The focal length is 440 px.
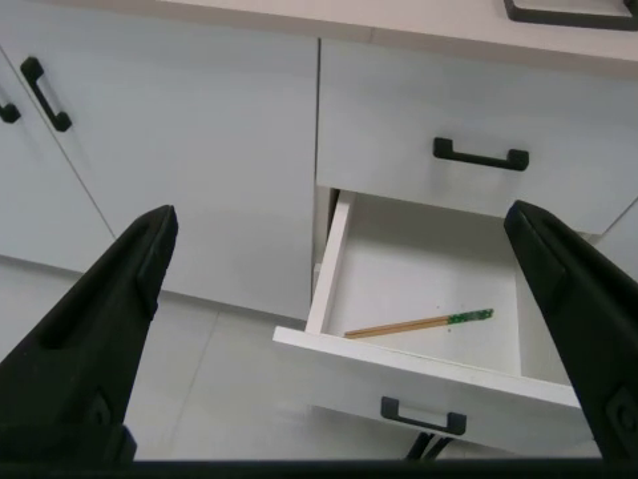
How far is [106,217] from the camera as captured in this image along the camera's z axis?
0.79m

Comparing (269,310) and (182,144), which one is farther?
(269,310)

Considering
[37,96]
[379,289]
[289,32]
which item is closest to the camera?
[289,32]

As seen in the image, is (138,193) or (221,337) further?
(221,337)

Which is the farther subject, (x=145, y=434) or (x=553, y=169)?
(x=145, y=434)

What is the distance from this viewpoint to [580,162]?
0.47 meters

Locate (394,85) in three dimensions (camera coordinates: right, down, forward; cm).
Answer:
(7.8, -16.0, 44.7)

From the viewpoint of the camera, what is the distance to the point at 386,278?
0.72m

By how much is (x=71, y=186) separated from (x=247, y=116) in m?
0.42

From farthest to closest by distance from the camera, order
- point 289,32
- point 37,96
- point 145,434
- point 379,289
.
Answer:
point 145,434 > point 379,289 > point 37,96 > point 289,32

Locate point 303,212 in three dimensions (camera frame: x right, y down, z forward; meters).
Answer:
(-0.023, -0.042, 0.655)

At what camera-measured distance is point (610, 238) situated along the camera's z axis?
0.54m

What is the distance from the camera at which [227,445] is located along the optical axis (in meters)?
0.86

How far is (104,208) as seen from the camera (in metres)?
0.77

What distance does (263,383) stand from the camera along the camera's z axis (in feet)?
3.04

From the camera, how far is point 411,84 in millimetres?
440

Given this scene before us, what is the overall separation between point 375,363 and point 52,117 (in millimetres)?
540

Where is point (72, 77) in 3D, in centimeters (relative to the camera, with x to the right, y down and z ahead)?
(-31.7, -20.8, 54.4)

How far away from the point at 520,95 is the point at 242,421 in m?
0.78

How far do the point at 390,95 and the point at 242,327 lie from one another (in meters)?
0.70

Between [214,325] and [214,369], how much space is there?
0.349 ft

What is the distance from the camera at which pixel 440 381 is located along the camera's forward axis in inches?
17.86

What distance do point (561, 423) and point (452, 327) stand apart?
213mm
